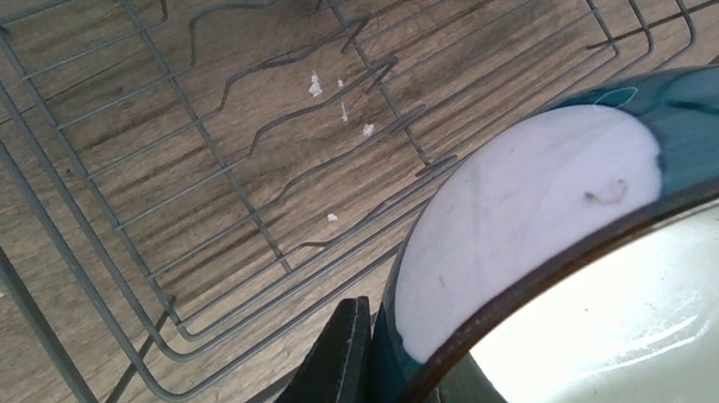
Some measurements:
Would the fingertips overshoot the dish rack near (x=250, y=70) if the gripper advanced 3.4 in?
No.
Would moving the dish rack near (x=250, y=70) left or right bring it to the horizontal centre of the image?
Right.
